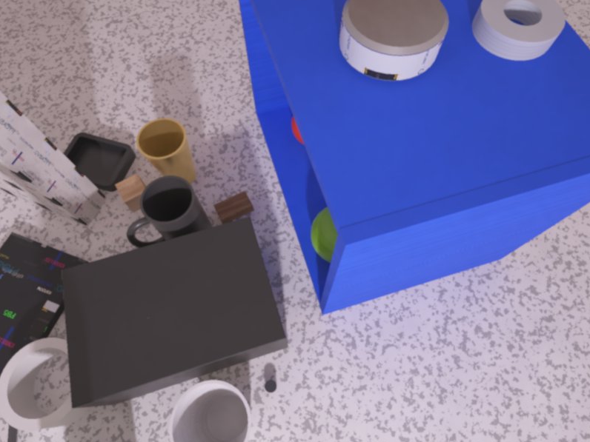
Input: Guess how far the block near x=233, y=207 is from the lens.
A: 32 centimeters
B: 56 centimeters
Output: B
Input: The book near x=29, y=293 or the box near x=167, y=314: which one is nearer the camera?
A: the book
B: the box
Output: B
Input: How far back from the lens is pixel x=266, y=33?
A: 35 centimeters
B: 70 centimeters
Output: A
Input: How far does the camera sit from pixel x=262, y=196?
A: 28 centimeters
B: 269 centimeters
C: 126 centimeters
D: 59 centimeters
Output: D
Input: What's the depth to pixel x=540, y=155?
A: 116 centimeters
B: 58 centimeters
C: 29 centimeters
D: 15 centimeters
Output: C
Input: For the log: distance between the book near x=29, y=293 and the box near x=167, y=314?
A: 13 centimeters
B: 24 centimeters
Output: B
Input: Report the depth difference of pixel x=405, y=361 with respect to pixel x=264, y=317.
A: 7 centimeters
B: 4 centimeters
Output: A
